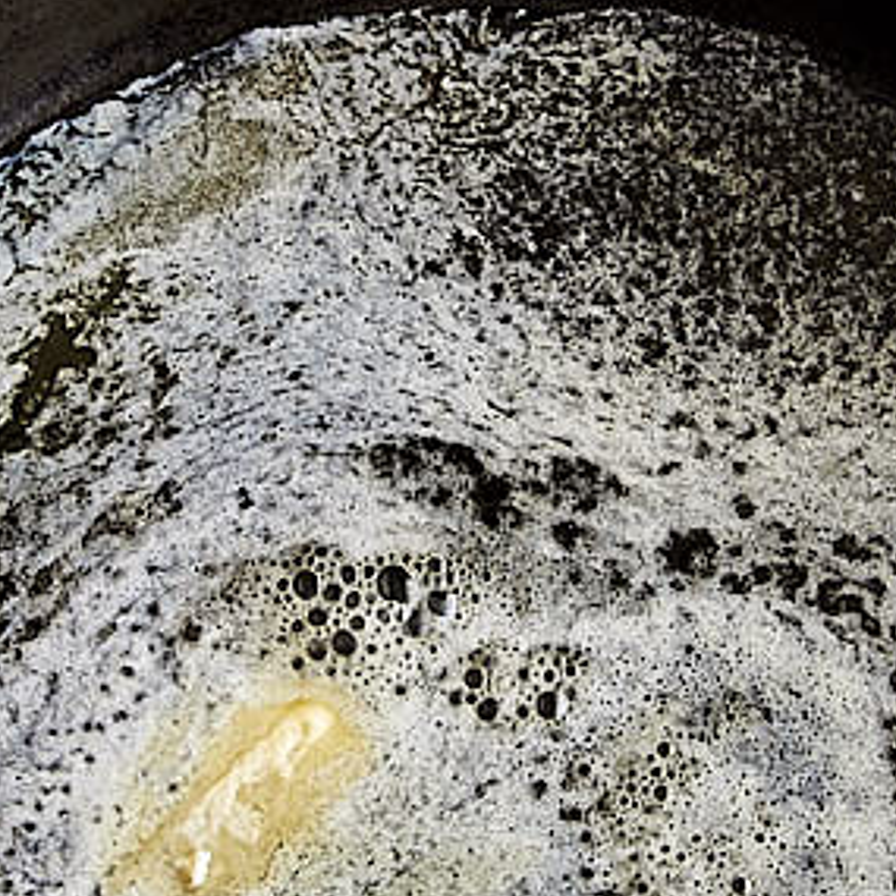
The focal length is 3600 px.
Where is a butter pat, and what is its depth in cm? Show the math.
Location: (246, 803)
Edges: (111, 894), (344, 705)
Size in the image = sqrt((344 - 111)**2 + (894 - 705)**2) = 300 px
True size ~ 4.8 cm
Distance from the camera = focal length * true size / size in the image = 3600 * 4.8 / 300 = 57.6 cm
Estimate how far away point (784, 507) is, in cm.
57.6
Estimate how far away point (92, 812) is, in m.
0.573
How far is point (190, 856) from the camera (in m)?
0.574
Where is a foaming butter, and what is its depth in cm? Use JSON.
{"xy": [473, 853], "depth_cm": 57.6}
